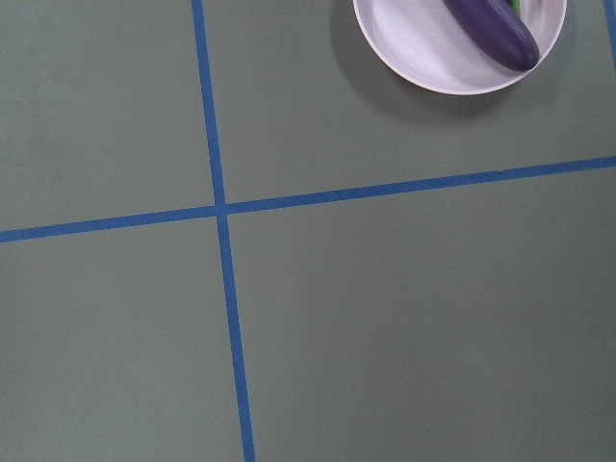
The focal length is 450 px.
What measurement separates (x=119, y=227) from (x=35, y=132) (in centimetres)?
12.4

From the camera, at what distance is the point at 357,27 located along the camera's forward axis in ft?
1.438

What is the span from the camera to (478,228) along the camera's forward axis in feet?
1.413

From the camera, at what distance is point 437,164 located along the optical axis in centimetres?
43.3

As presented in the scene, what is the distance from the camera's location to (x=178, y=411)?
0.417 m

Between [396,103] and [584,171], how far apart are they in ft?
0.643

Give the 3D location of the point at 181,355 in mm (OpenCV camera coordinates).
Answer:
(-119, 115, 420)

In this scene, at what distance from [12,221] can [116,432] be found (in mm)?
222

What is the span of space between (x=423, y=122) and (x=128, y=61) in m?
0.293

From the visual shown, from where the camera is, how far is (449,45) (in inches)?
17.15

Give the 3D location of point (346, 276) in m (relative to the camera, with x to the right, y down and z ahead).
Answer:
(0.036, 0.042, 0.426)

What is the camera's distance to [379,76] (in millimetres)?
436

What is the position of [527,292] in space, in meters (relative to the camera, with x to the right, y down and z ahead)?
(0.211, 0.057, 0.429)

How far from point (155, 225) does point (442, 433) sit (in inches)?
13.19

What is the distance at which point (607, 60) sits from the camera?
44.1 centimetres

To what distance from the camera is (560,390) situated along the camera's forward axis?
42.5cm

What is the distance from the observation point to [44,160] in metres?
0.426

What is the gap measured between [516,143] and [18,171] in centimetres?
48.0
